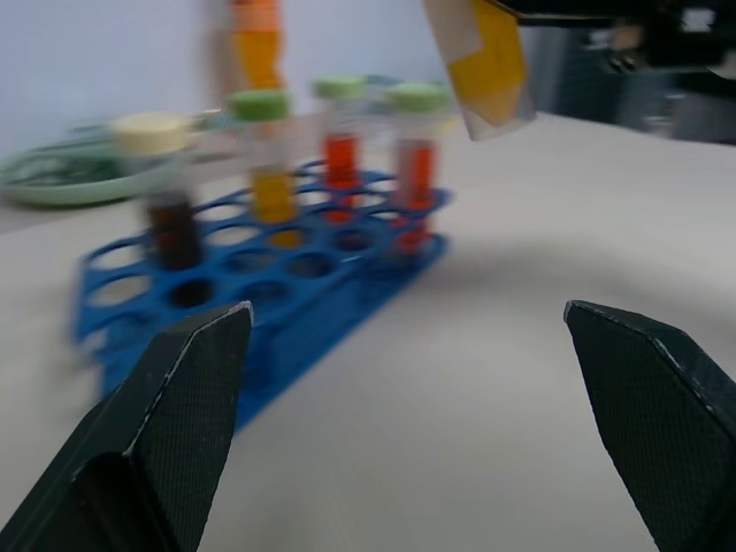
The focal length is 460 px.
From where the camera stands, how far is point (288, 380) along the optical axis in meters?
0.229

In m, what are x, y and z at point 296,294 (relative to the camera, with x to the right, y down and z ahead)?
(-0.035, 0.008, 0.224)

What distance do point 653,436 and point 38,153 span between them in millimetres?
591

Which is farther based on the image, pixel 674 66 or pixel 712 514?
pixel 674 66

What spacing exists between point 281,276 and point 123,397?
175 millimetres

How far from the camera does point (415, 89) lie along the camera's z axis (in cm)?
27.3

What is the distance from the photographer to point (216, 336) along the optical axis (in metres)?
0.083

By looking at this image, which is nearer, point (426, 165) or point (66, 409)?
point (66, 409)

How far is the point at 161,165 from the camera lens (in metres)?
0.212

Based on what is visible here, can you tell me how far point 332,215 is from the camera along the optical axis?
0.311 m

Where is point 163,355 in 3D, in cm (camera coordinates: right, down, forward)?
(-3.1, 1.2, 7.0)

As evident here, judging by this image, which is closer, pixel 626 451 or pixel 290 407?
pixel 626 451

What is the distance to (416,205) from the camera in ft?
0.997

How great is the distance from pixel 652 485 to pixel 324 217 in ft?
0.846

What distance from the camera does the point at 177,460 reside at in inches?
2.58

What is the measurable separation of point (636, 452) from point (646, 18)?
160 mm

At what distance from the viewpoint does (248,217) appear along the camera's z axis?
29.7 cm

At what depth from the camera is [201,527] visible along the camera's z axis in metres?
0.071

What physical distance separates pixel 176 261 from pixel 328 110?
146mm

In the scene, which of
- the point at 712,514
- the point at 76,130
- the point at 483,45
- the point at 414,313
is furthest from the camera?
the point at 76,130

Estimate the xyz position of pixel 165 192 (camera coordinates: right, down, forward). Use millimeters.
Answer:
(-98, -42, 221)

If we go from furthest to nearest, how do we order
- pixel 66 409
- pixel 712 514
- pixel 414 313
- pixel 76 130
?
1. pixel 76 130
2. pixel 414 313
3. pixel 66 409
4. pixel 712 514
